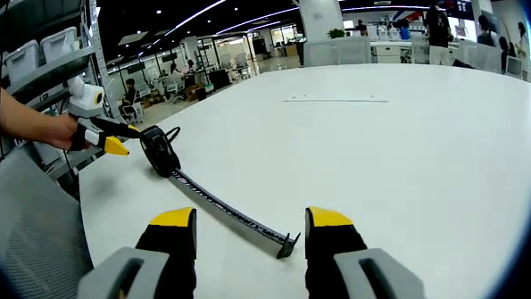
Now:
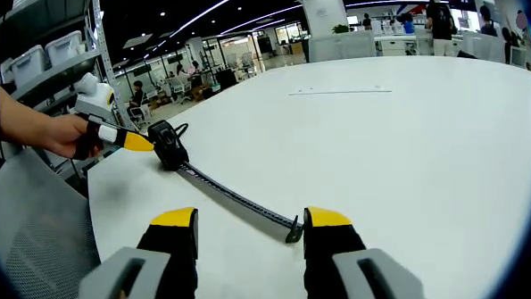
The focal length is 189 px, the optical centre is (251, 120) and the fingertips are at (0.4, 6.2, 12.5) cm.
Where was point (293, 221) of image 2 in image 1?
[285, 237]
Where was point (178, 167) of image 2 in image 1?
[169, 174]
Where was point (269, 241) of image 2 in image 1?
[262, 255]
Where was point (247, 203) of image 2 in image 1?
[239, 217]
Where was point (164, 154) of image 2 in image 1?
[156, 160]
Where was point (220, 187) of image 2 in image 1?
[212, 198]
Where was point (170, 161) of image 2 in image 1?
[162, 168]
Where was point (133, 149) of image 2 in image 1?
[120, 154]
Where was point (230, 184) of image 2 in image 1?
[222, 194]
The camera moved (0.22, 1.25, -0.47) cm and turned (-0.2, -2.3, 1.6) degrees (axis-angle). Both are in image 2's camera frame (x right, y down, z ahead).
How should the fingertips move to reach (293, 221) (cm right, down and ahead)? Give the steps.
Match in image 1: (285, 237)
Lens distortion: too large to triangulate
Depth: about 15.0 cm
Right of the camera: about 3.7 cm
Down from the camera: about 9.0 cm
Offset = (right, down, depth) - fingertips = (3.7, 9.0, 15.0) - (0.4, 6.2, 12.5) = (3.3, 2.8, 2.5) cm
If I closed now, would that point be between the fingertips? no
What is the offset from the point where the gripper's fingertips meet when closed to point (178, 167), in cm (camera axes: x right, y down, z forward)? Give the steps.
Match in image 1: (169, 174)
Lens distortion: small
With the camera's turn undone = (169, 174) rotated by (0.2, 2.3, -1.6) degrees = (179, 175)
Parallax in y = 175 - 167 = 8 px, too small to triangulate
Depth: about 31.1 cm
Right of the camera: about -13.1 cm
Down from the camera: about 8.3 cm
Offset = (right, down, depth) - fingertips = (-13.1, 8.3, 31.1) - (0.4, 6.2, 12.5) = (-13.5, 2.1, 18.6) cm
If I closed now, would that point be between the fingertips? no
